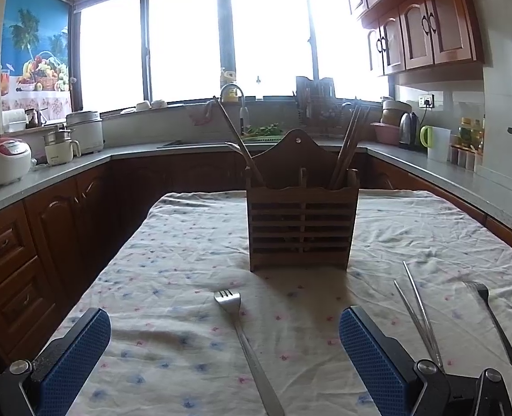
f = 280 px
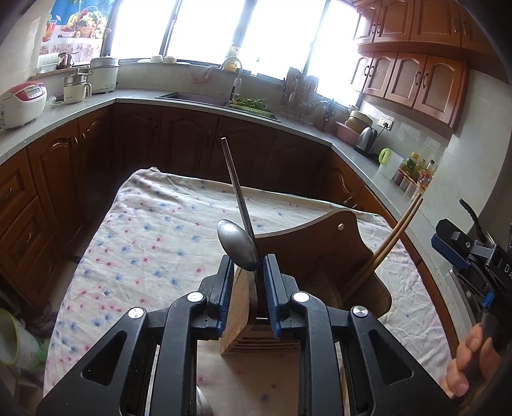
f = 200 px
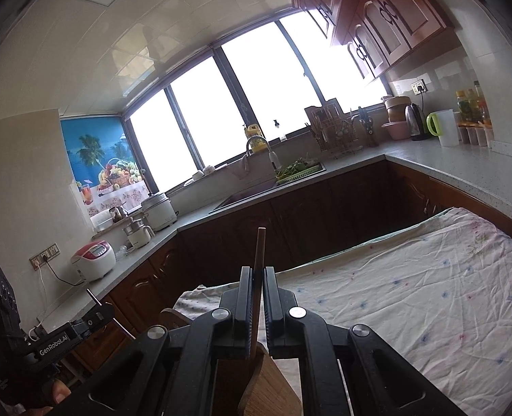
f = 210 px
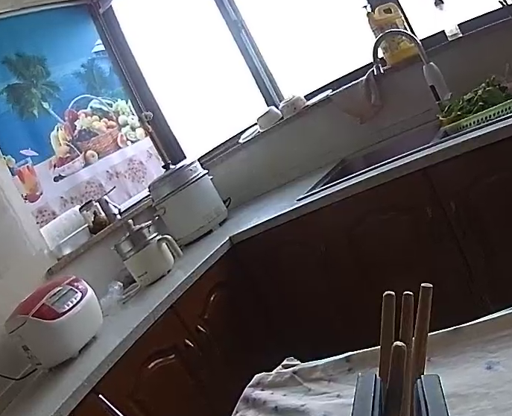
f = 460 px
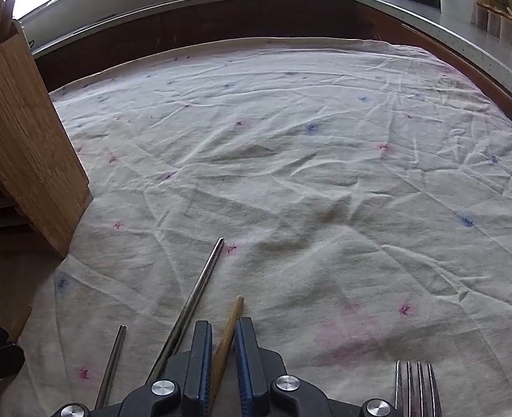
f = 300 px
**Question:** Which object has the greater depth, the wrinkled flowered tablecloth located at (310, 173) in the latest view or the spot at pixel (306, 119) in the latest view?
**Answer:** spot at pixel (306, 119) in the latest view

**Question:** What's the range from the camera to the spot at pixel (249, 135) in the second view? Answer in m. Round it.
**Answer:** 1.10

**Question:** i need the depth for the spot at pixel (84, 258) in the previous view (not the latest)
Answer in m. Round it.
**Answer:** 1.73

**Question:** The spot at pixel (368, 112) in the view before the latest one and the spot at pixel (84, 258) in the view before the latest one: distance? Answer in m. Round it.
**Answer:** 1.23

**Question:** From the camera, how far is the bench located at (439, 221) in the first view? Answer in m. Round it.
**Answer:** 0.54

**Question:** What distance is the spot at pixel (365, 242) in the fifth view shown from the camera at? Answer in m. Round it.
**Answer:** 0.15

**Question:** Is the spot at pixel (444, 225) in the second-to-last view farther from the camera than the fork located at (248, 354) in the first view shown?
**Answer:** Yes

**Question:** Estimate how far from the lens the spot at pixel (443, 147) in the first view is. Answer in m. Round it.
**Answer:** 1.09

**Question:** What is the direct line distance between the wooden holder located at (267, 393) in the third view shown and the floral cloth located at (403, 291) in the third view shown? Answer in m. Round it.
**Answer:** 0.27

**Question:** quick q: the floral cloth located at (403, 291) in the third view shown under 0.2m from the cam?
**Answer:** No

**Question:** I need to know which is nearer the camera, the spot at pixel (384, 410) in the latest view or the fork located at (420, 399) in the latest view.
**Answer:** spot at pixel (384, 410) in the latest view

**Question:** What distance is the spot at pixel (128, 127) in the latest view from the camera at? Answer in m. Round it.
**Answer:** 0.26

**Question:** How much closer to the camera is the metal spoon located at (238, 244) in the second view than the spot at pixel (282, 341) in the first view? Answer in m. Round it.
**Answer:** 0.15

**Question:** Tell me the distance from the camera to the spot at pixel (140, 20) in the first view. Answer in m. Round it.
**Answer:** 1.78

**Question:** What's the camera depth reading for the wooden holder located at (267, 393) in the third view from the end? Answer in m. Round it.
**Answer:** 0.11

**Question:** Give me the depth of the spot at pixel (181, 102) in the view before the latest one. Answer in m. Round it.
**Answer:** 2.39

